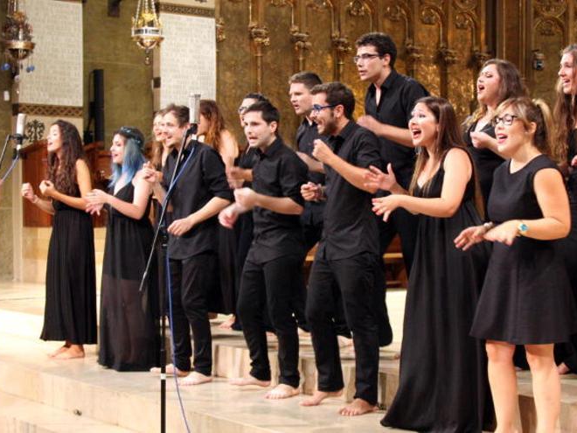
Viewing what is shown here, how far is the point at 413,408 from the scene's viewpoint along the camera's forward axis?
456 centimetres

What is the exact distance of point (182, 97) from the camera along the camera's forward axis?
11.1 metres

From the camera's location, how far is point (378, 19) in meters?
12.3

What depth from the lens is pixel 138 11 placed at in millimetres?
10432

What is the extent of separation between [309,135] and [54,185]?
1.90 meters

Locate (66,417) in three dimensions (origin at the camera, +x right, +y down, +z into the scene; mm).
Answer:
(-1264, 1142, 6133)

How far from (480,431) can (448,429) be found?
134mm

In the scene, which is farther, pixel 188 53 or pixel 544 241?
pixel 188 53

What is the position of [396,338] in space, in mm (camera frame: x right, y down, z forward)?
(630, 709, 6315)

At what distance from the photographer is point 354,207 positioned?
16.1ft

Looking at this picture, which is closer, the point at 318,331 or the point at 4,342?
the point at 318,331

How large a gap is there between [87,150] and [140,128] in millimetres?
2277

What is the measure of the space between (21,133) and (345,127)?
1558 mm

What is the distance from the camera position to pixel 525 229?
385 cm

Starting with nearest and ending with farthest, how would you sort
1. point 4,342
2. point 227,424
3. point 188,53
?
point 227,424 < point 4,342 < point 188,53

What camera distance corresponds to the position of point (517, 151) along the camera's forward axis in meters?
4.07

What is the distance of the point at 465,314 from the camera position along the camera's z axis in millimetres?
4476

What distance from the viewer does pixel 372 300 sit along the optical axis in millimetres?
5086

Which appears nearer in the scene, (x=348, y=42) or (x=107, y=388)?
(x=107, y=388)

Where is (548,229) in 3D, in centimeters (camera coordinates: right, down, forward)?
(93, 5, 388)

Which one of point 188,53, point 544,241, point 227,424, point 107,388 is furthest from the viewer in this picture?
point 188,53

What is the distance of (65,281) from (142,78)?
6.76 m

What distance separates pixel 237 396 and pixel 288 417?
650 mm
